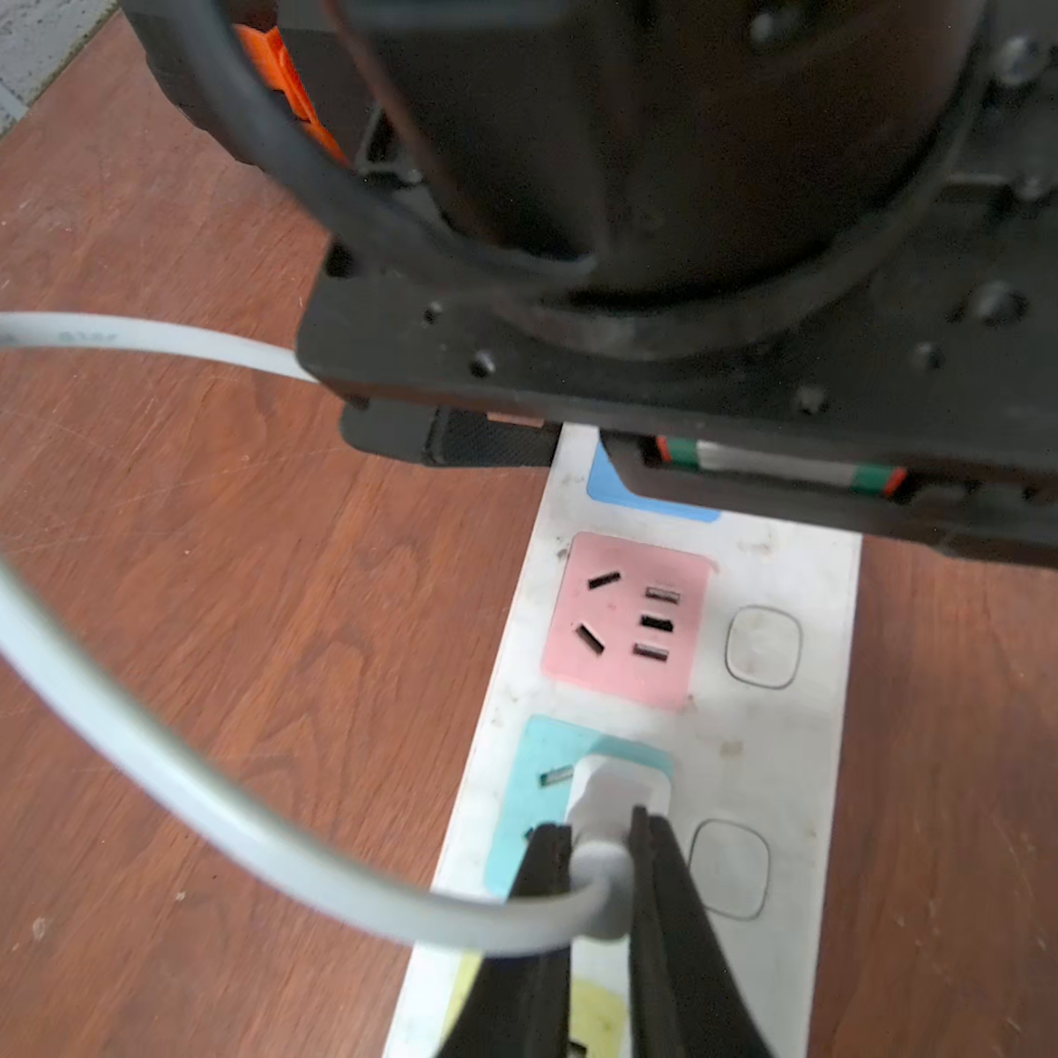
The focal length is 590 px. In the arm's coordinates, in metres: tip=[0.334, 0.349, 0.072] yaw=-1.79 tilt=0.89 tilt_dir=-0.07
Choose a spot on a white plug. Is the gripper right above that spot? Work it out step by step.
White plug: at (594, 806)
Going straight down, the gripper lands at: (614, 862)
Offset right in the picture: about -0.003 m
Offset up in the picture: about 0.008 m
Picture right, in the arm's axes = (cos(yaw), sin(yaw)) = (cos(-1.79), sin(-1.79)) = (-0.217, -0.976)
Picture up, in the arm's axes = (-sin(yaw), cos(yaw)) = (0.976, -0.217)
Move = offset right * picture right + offset up * picture up = -0.003 * (-0.217, -0.976) + 0.008 * (0.976, -0.217) = (0.008, 0.001) m
Target = tip + move = (0.334, 0.349) + (0.008, 0.001) = (0.342, 0.350) m
Distance to move = sqrt(0.008^2 + 0.001^2) = 0.008 m
Lined up (within 0.02 m)? 0.008 < 0.02, so yes
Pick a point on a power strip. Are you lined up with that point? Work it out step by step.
Power strip: at (741, 736)
Going straight down, the gripper lands at: (614, 862)
Offset right in the picture: about 0.021 m
Offset up in the picture: about 0.020 m
Picture right, in the arm's axes = (cos(yaw), sin(yaw)) = (cos(-1.79), sin(-1.79)) = (-0.217, -0.976)
Picture up, in the arm's axes = (-sin(yaw), cos(yaw)) = (0.976, -0.217)
Move = offset right * picture right + offset up * picture up = 0.021 * (-0.217, -0.976) + 0.020 * (0.976, -0.217) = (0.015, -0.025) m
Target = tip + move = (0.334, 0.349) + (0.015, -0.025) = (0.349, 0.324) m
Distance to move = sqrt(0.015^2 + (-0.025)^2) = 0.029 m
Lined up (within 0.02 m)? 0.029 >= 0.02, so no
